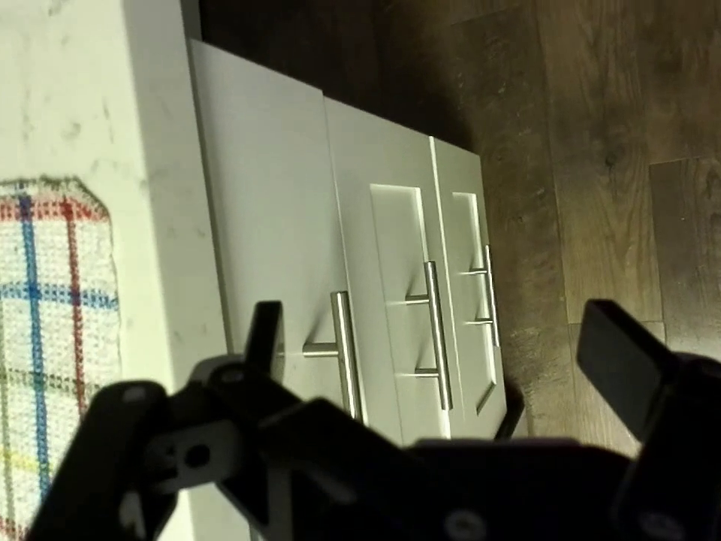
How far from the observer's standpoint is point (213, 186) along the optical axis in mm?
305

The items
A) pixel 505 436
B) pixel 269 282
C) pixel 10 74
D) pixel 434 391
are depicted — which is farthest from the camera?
pixel 505 436

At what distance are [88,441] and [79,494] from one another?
0.042 feet

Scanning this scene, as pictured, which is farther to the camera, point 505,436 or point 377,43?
point 377,43

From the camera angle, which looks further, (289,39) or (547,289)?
(289,39)

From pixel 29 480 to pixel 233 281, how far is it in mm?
146

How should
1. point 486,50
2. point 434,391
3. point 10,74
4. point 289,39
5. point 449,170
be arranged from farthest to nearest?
point 289,39 → point 486,50 → point 449,170 → point 434,391 → point 10,74

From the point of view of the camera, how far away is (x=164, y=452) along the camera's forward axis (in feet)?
0.347

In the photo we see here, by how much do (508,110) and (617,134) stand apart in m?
0.191

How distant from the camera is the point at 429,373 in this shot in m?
0.598

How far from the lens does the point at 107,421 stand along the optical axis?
9.7 centimetres

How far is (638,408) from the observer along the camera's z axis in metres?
0.135

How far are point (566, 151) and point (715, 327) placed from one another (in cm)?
38.1

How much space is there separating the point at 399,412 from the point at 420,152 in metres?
0.308

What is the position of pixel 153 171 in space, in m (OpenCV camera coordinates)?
(-0.092, -0.044, 0.241)

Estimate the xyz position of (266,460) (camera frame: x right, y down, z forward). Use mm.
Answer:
(-16, 33, 95)

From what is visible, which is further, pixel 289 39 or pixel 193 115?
pixel 289 39

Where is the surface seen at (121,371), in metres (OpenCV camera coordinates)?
(-0.110, 0.047, 0.248)

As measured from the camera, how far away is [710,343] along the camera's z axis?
3.109ft

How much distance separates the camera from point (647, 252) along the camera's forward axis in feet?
3.179

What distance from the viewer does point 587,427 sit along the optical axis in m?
1.048

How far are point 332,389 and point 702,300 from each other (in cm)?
80.2

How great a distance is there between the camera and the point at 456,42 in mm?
1065
